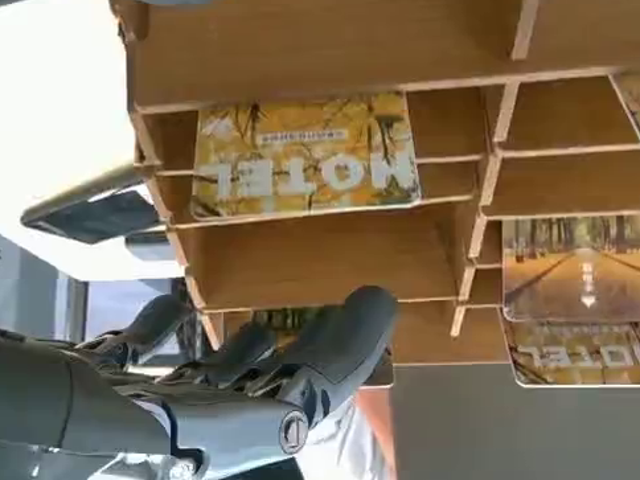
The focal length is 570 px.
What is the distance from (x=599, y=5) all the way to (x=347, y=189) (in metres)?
0.084

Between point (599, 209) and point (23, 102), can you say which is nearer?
point (599, 209)

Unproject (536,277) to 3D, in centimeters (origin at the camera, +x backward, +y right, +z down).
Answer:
(-20.9, 7.4, 1.3)

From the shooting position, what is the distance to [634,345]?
0.218 meters

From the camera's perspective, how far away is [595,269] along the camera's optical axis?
20.8 cm

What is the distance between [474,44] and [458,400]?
0.272 meters

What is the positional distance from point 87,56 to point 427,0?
0.180 m

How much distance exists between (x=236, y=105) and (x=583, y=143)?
99 mm

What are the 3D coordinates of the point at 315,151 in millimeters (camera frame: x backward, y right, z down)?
(-145, -2, -22)

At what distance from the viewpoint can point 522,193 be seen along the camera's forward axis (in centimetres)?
19.2

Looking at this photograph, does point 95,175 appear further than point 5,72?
Yes

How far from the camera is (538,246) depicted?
0.209 m

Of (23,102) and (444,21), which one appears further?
(23,102)

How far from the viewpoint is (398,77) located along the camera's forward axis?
0.152 m

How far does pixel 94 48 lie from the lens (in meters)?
0.262

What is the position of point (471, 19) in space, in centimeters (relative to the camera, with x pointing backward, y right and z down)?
(-15.7, 3.9, -5.8)

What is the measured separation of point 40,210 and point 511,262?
14.22 inches

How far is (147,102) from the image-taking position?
6.01 inches

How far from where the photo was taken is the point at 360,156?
0.144m

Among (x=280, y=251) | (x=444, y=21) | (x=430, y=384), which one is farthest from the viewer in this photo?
(x=430, y=384)

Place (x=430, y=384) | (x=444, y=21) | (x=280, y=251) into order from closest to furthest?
(x=444, y=21) < (x=280, y=251) < (x=430, y=384)

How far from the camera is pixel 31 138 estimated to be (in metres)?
0.335

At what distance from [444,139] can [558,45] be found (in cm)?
4.0
